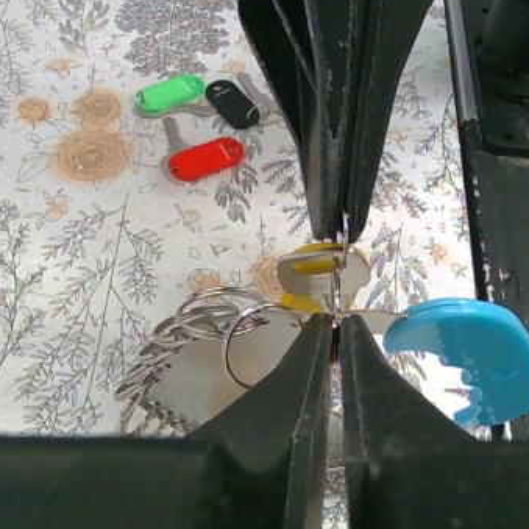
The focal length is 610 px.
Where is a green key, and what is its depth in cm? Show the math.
Location: (170, 95)
Endpoints: (139, 106), (204, 81)
Size in the image = √((204 − 139)² + (106 − 81)²) = 70 px
True size ≈ 4.8 cm
Depth = focal length × true size / size in the image = 610 × 4.8 / 70 = 41.8 cm
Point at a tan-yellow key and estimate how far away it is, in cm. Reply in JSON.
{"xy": [311, 275], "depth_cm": 16.3}
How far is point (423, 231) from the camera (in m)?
0.367
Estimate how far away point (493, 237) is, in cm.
37.0
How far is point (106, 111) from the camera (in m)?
0.389
